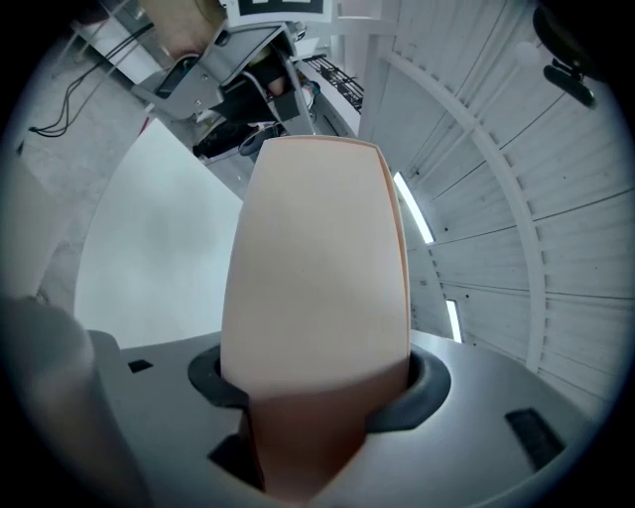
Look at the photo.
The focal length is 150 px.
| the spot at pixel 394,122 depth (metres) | 1.92 |
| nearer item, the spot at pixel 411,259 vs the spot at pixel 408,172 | spot at pixel 408,172 |
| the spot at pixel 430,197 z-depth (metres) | 2.04 |
